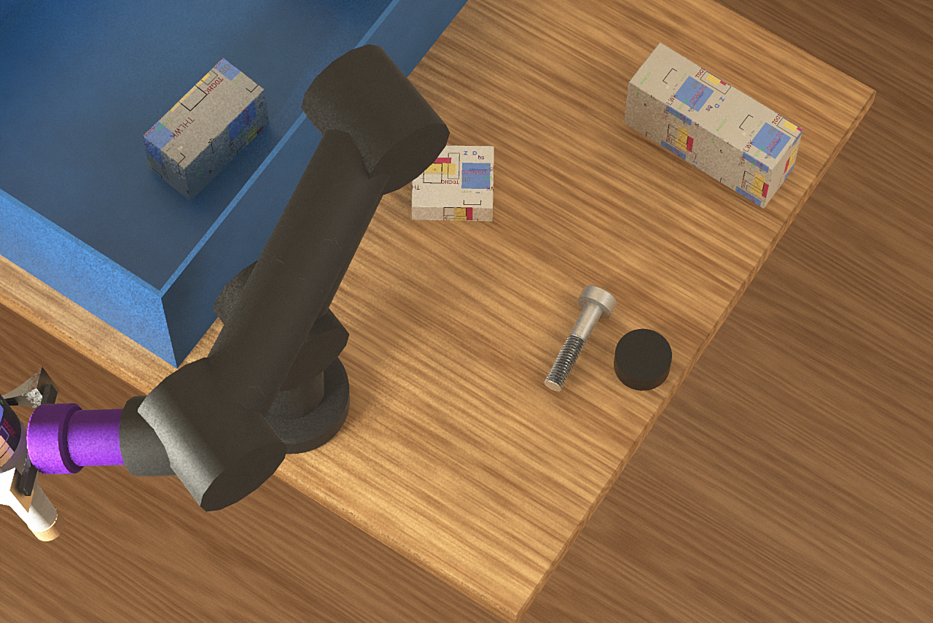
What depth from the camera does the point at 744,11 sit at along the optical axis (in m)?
3.90

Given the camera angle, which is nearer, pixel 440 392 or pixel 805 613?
pixel 440 392

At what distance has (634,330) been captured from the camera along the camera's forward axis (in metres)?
2.78

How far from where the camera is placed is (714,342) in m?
3.68

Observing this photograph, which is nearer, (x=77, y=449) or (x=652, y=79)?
(x=77, y=449)

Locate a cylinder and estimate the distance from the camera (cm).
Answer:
(642, 360), 276.8 cm

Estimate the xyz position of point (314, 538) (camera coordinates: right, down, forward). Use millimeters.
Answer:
(-197, 293, 3567)

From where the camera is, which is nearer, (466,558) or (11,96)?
(466,558)

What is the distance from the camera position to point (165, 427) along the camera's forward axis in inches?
90.46

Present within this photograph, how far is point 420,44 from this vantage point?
2909 millimetres

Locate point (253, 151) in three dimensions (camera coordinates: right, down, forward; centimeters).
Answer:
(-22.4, -16.8, 288.9)

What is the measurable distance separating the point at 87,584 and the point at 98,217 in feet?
2.70

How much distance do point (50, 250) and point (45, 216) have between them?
0.14 m

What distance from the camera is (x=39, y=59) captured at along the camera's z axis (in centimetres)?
293.4

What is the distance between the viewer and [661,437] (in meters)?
3.63

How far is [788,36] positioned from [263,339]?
1740 millimetres

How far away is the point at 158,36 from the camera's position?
9.668 ft

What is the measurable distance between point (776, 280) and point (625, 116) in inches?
34.72
